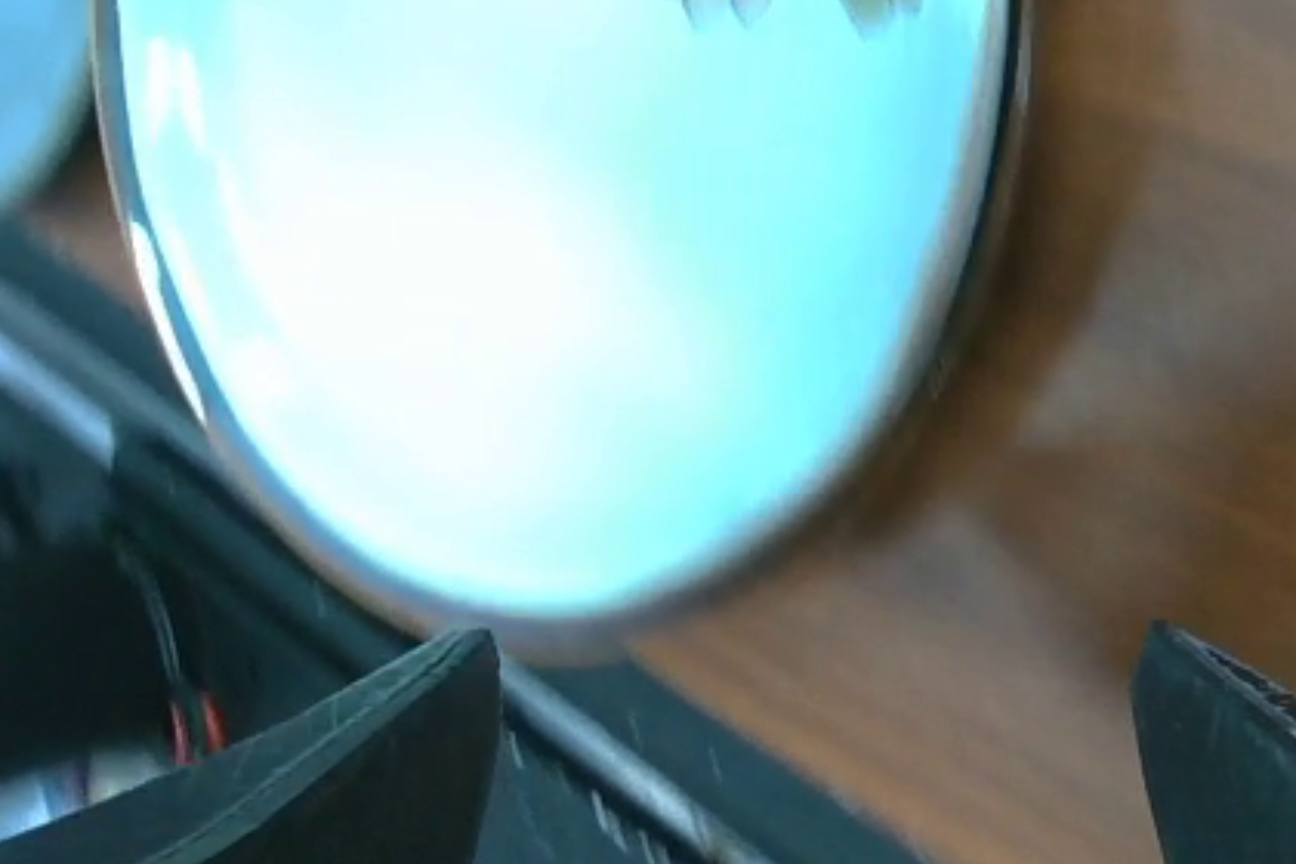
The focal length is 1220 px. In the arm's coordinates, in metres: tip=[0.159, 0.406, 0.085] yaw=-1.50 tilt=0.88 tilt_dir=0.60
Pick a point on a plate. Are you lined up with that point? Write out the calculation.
Plate: pixel (563, 94)
Going straight down, the gripper lands at: (1030, 563)
Offset right in the image ~ -0.078 m
Offset up in the image ~ 0.082 m
Image right, in the arm's axes = (cos(yaw), sin(yaw)) = (cos(-1.50), sin(-1.50)) = (0.071, -0.997)
Image up, in the arm's axes = (-sin(yaw), cos(yaw)) = (0.997, 0.071)
Move = offset right * image right + offset up * image up = -0.078 * (0.071, -0.997) + 0.082 * (0.997, 0.071) = (0.076, 0.084) m
New position = tip + move = (0.159, 0.406) + (0.076, 0.084) = (0.235, 0.490) m
Length of the move = sqrt(0.076**2 + 0.084**2) = 0.113 m
Lined up (within 0.02 m)? 0.113 >= 0.02, so no
